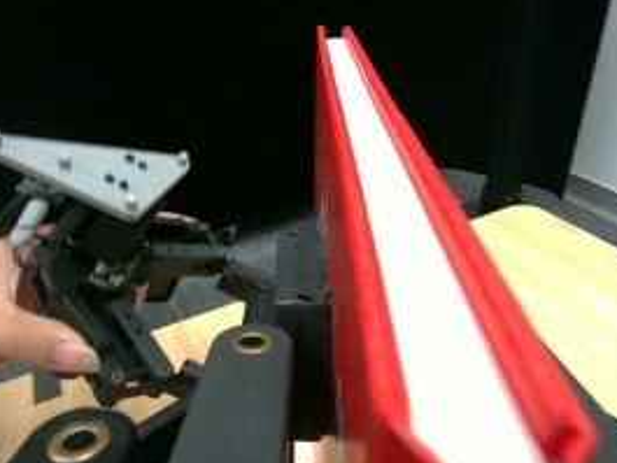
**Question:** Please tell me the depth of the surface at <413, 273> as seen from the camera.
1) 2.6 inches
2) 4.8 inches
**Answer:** 1

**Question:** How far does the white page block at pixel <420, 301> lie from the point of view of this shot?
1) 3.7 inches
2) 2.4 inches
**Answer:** 2

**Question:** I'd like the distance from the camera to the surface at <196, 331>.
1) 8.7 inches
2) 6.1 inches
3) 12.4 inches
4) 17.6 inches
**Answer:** 4

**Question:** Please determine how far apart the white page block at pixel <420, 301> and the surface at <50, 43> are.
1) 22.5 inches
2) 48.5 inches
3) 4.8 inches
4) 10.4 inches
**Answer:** 2

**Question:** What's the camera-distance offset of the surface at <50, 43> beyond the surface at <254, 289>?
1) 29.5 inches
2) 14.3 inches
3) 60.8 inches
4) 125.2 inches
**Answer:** 1

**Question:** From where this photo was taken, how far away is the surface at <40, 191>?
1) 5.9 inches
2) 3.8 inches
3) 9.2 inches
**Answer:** 3

